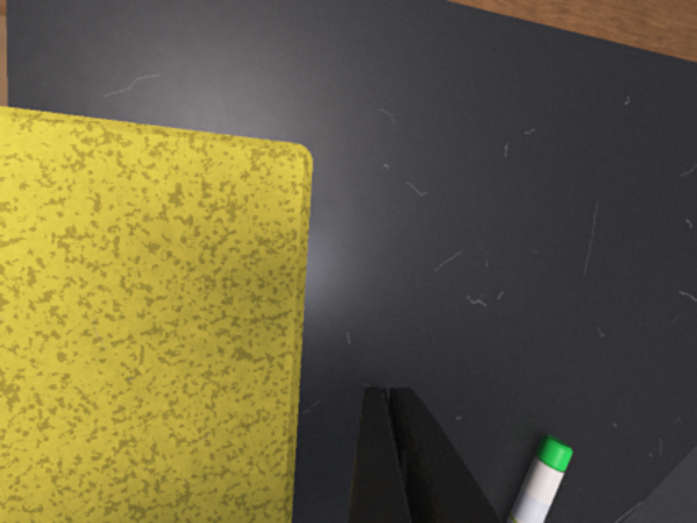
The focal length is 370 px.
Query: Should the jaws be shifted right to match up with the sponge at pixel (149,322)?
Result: No.
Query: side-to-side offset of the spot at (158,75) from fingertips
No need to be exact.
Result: Just about 6 cm to the left.
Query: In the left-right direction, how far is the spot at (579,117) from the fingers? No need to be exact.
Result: 7 cm to the right, approximately.
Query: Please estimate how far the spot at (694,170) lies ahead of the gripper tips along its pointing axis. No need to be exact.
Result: 6 cm.
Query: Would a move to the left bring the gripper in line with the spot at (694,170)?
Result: No.
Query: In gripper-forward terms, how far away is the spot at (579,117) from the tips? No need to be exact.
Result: Something like 5 cm.
